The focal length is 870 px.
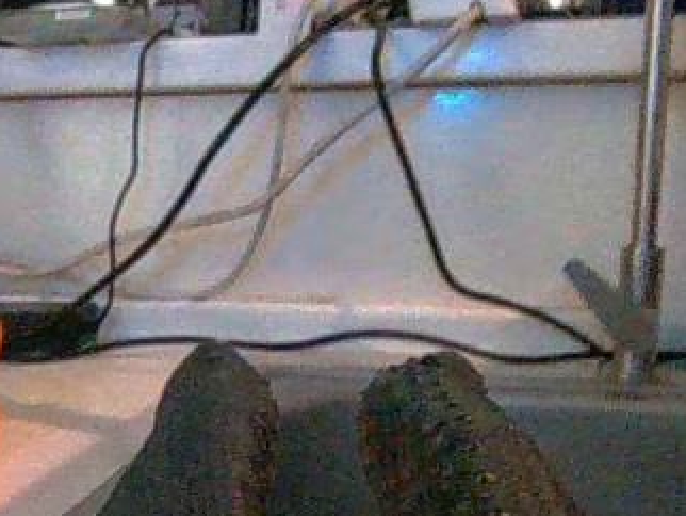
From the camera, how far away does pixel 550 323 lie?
24.02 inches

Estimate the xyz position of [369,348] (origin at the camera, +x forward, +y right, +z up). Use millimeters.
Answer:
(642, 18, -68)

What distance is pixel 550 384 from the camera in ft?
1.886

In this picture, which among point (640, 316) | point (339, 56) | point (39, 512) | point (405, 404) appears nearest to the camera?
point (405, 404)

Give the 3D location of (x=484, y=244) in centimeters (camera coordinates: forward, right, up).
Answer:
(63.1, 10.0, 0.9)

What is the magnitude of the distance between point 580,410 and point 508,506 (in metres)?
0.494

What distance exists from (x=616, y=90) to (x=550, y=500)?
572 millimetres

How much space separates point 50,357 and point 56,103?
0.206m

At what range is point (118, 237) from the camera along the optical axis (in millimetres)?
671

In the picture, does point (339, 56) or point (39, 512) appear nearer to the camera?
point (39, 512)

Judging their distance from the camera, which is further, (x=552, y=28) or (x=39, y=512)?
(x=552, y=28)

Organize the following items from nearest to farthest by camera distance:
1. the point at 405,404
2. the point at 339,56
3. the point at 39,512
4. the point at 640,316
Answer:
the point at 405,404 → the point at 39,512 → the point at 640,316 → the point at 339,56

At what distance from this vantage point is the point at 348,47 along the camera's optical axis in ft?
2.011

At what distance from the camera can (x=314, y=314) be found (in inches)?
25.79

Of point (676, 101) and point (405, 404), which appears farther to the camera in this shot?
point (676, 101)

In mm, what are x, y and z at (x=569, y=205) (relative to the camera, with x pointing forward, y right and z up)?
(617, 156, 35)

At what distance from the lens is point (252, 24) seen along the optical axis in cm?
69.6

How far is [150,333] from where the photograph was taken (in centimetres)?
67.0

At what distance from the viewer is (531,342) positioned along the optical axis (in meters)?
0.619

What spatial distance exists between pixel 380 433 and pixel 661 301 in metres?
0.576

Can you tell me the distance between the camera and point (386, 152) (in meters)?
0.631

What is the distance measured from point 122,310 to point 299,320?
144 millimetres

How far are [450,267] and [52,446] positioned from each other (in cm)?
32.0
